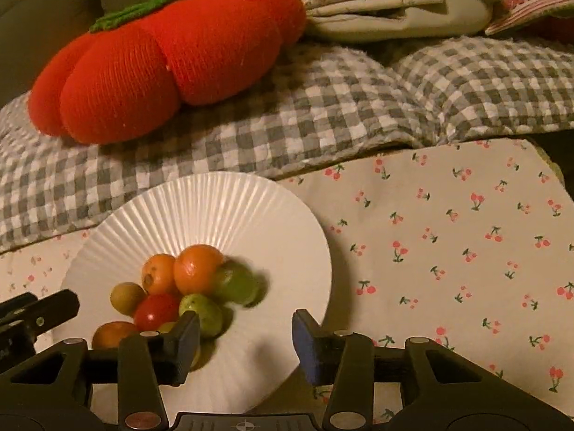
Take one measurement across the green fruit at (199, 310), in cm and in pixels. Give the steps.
Real size ≈ 3.4 cm
Edges: (184, 296), (220, 331)
Size in the image = √((220 - 184)² + (331 - 296)²) = 50 px
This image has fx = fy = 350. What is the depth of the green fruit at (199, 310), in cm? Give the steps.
Distance from the camera = focal length × real size / size in the image = 350 × 3.4 / 50 = 23.8 cm
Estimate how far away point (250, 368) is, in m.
0.198
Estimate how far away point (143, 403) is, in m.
0.063
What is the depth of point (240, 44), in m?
0.290
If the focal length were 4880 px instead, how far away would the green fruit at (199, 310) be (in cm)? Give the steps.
Distance from the camera = focal length × real size / size in the image = 4880 × 3.4 / 50 = 331.8 cm
